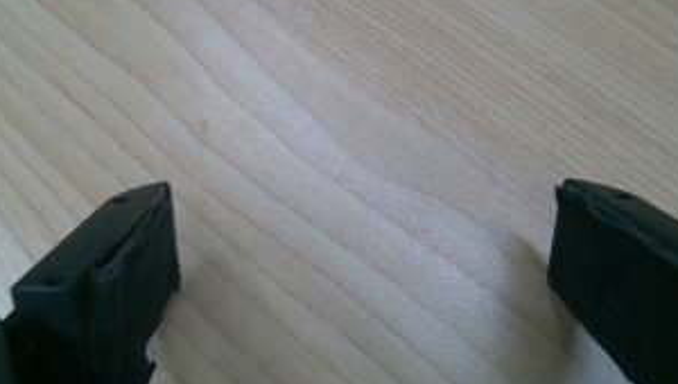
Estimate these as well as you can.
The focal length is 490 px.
The distance between the lens and the point at x=487, y=240 is 11.0 centimeters.
Between the point at x=249, y=12 and the point at x=360, y=321, the one lying at greater depth is the point at x=249, y=12.
The point at x=534, y=364 appears at a camera distance of 9.9 centimeters.
